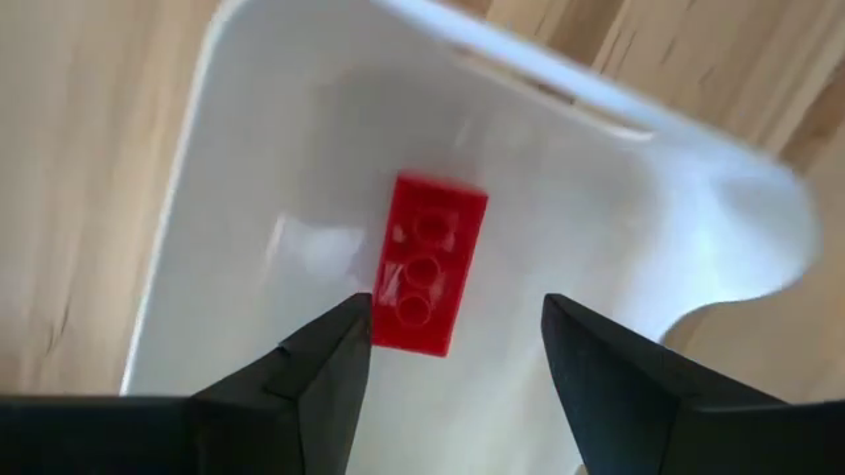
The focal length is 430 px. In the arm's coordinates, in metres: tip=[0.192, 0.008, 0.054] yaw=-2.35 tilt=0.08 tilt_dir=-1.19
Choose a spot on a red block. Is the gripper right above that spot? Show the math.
Red block: at (439, 206)
Going straight down, the gripper lands at: (451, 263)
Gap right in the image ≈ -0.004 m
Gap up in the image ≈ 0.020 m
Image right, in the arm's axes = (cos(yaw), sin(yaw)) = (cos(-2.35), sin(-2.35)) = (-0.703, -0.711)
Image up, in the arm's axes = (-sin(yaw), cos(yaw)) = (0.711, -0.703)
Move = gap right × image right + gap up × image up = -0.004 × (-0.703, -0.711) + 0.020 × (0.711, -0.703) = (0.017, -0.011) m
New position = tip + move = (0.192, 0.008) + (0.017, -0.011) = (0.209, -0.003) m
Distance to move = √(0.017² + (-0.011)²) = 0.02025 m
Lined up (within 0.02 m)? 0.02025 ≥ 0.02, so no
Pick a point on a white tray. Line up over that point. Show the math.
White tray: at (652, 223)
Going straight down, the gripper lands at: (451, 263)
Gap right in the image ≈ 0.082 m
Gap up in the image ≈ 0.008 m
Image right, in the arm's axes = (cos(yaw), sin(yaw)) = (cos(-2.35), sin(-2.35)) = (-0.703, -0.711)
Image up, in the arm's axes = (-sin(yaw), cos(yaw)) = (0.711, -0.703)
Move = gap right × image right + gap up × image up = 0.082 × (-0.703, -0.711) + 0.008 × (0.711, -0.703) = (-0.052, -0.064) m
New position = tip + move = (0.192, 0.008) + (-0.052, -0.064) = (0.140, -0.056) m
Distance to move = √((-0.052)² + (-0.064)²) = 0.082 m
Lined up before the move (within 0.02 m)? 0.082 ≥ 0.02, so no
